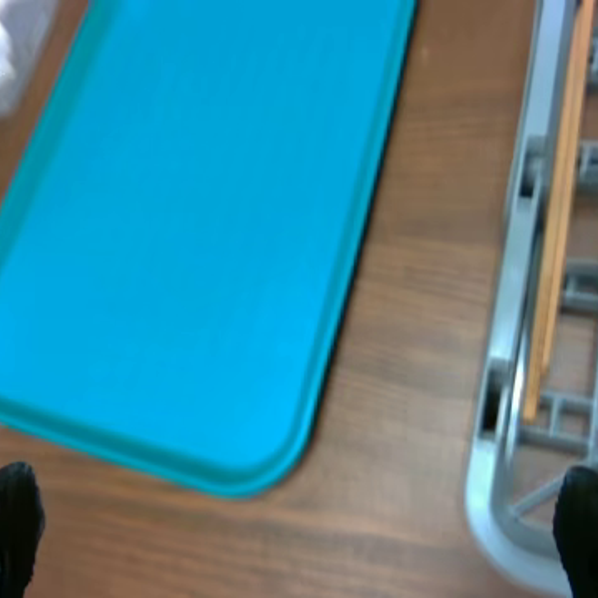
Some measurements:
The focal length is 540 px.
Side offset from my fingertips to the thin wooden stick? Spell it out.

right by fourteen centimetres

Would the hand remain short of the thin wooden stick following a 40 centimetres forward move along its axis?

no

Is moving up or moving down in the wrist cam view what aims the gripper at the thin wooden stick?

up

